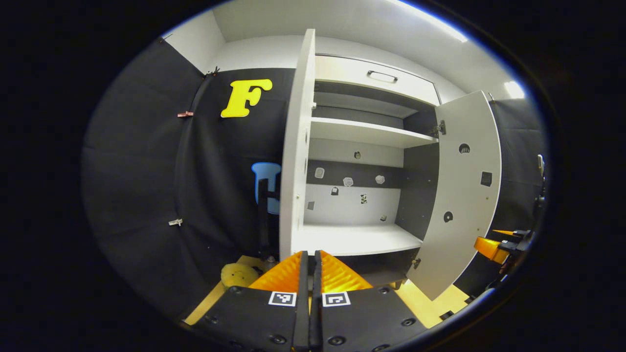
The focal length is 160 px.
How much farther from the camera is the spot at pixel (267, 246) than the white shoe cabinet at (359, 132) (cm)? Reply in plain English.
31.7 cm more distance.
Say the depth of the spot at pixel (180, 193). Give it in cm. Reply in plain English.
That's 65.2 cm.
Quick one: the spot at pixel (428, 226) nearer the lens than the spot at pixel (222, 114)? (yes/no)
Yes.
Tell me the distance from the viewpoint to the spot at pixel (204, 165). Give it in cm. Reply in plain English.
That's 72.1 cm.
Could you estimate how far the spot at pixel (390, 188) is from the camera (cm)? Reply in plain English.
Its depth is about 71.0 cm.
How far is the white shoe cabinet at (359, 132) away from the spot at pixel (267, 246) (cm)? Reply in plain English.
Approximately 81.5 cm.
How much distance separates the camera from the spot at pixel (267, 149) (cm)? Reply in plain English.
Its depth is about 76.1 cm.
